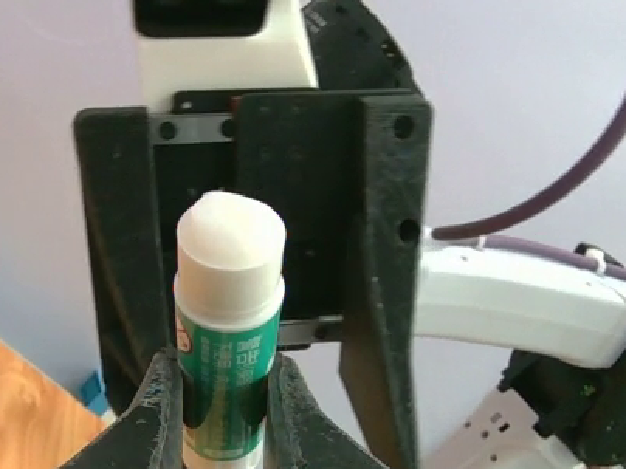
Can you tell how far the point at (513, 304) is from the camera? [centimetres] Reply in plain English. -> Estimated at 39.5 cm.
Next, the distance between the point at (513, 304) and the point at (78, 335). [centimetres] Reply in plain English. -> It's about 51.1 cm.
How far is the point at (298, 214) from the point at (578, 330)? [centimetres] Reply in plain English. -> It comes to 26.2 cm.
